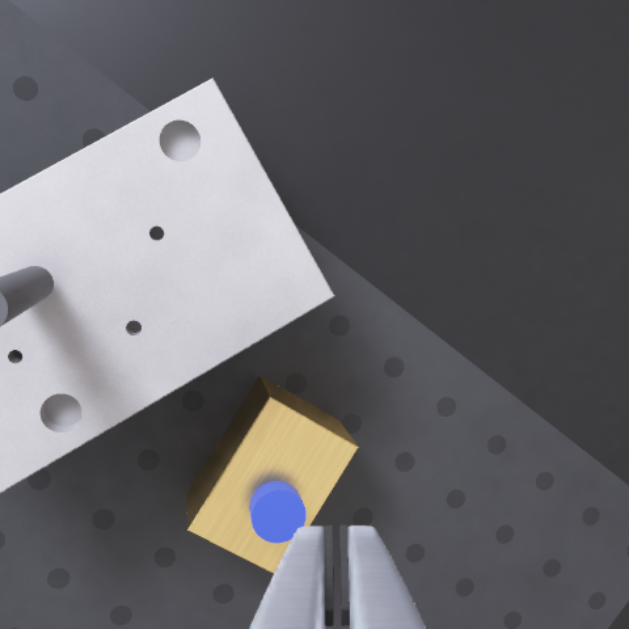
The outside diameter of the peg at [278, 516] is 0.02 m.
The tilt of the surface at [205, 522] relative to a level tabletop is 0°.
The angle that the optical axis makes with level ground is 78°.
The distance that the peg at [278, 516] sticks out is 0.01 m.
